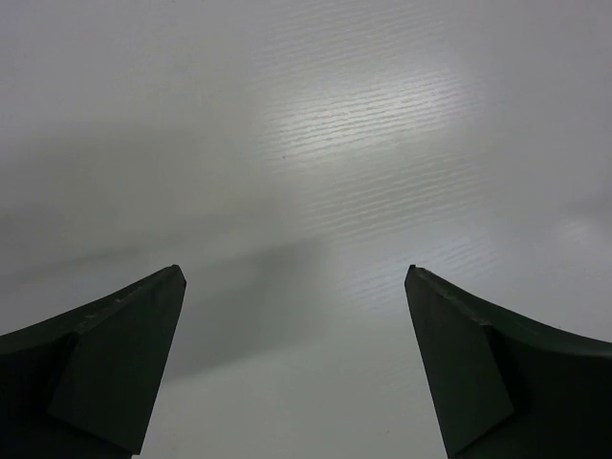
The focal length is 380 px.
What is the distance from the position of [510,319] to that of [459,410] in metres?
0.03

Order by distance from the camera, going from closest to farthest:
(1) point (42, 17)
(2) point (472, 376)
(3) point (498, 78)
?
(2) point (472, 376) → (1) point (42, 17) → (3) point (498, 78)

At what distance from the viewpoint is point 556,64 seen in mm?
231

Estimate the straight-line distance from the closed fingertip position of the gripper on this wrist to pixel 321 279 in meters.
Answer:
0.08

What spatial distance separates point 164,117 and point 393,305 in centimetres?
17.3

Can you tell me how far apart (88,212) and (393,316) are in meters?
0.19

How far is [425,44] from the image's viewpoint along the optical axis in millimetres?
211

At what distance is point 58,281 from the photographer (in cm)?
19.5

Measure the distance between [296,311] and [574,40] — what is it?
0.24 meters

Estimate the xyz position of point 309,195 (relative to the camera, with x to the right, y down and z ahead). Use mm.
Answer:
(0, -20, 214)

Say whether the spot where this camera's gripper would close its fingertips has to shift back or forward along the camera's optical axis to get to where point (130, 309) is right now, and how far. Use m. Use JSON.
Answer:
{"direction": "back", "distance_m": 0.041}

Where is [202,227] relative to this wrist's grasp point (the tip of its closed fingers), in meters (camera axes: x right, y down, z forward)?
(-0.052, -0.020, 0.056)

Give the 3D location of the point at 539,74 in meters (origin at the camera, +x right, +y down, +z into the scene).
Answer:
(0.143, -0.097, 0.230)

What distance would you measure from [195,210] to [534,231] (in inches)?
8.67

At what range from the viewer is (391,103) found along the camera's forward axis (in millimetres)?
214

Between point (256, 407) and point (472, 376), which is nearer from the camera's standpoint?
point (472, 376)

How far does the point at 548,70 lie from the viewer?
0.23 m

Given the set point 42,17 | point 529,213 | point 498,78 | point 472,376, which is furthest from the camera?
point 529,213

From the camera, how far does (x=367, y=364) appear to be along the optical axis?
24.6 cm

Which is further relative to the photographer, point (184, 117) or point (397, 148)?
point (397, 148)

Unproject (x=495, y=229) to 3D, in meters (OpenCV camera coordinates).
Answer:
(0.123, -0.001, 0.246)

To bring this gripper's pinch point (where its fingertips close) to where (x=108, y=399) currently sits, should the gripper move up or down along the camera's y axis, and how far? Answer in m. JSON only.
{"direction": "down", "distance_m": 0.025}

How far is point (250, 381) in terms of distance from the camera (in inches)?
9.05

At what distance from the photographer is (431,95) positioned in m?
0.22

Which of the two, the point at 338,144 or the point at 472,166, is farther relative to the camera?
the point at 472,166

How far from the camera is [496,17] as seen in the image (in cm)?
21.7

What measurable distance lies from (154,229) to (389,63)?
0.16 m
